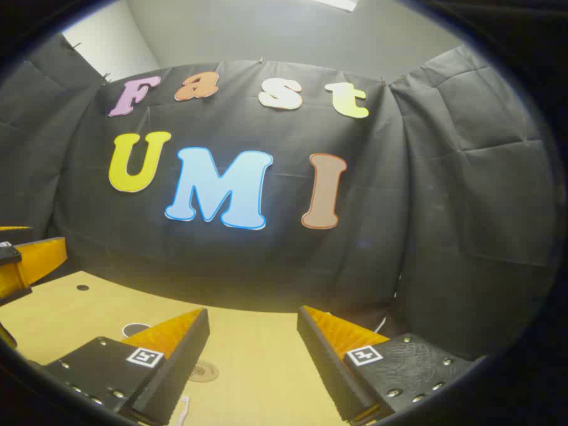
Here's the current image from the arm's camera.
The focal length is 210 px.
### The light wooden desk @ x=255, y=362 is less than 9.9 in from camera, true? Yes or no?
No

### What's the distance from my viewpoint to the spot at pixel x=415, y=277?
25.1 in

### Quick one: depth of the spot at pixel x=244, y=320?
23.3 in

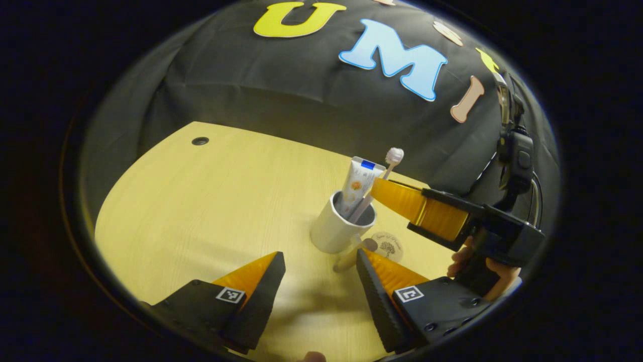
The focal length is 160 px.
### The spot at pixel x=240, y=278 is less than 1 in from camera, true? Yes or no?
No

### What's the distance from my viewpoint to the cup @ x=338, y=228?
9.0 in

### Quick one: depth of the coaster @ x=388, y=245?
13.2 in

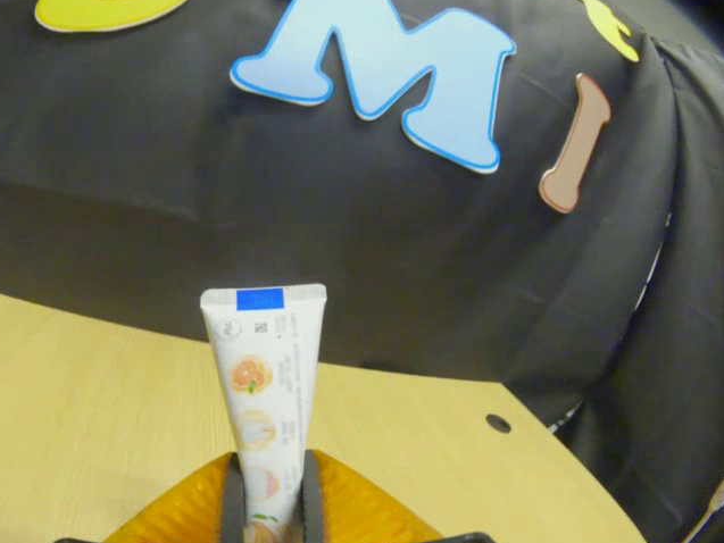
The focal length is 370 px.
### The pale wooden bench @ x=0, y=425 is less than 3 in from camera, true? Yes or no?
No

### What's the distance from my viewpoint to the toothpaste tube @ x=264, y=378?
3.8 in

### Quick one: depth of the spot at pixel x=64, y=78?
10.0 in

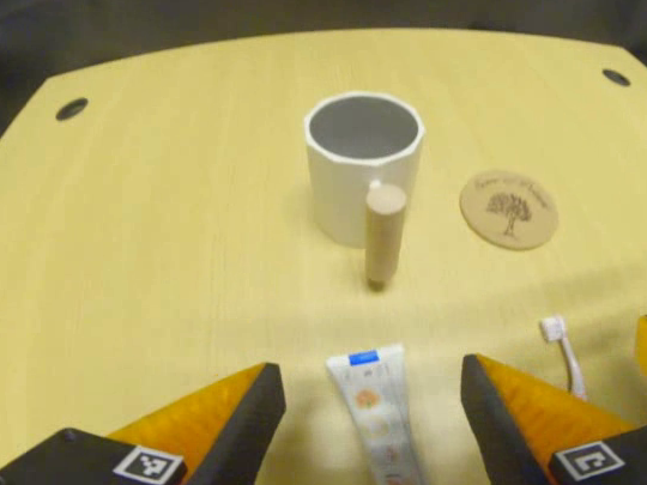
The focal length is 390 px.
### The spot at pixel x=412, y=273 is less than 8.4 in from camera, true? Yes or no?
No

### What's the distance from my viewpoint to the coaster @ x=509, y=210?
11.6 in

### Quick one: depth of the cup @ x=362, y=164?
8.2 in

